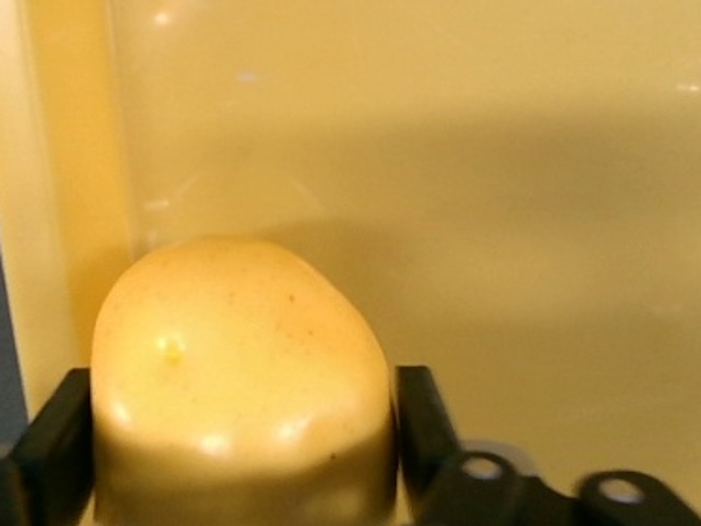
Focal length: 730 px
the potato near (237, 355) target offset from the gripper tips = 1 mm left, 26 mm up, 24 mm back.
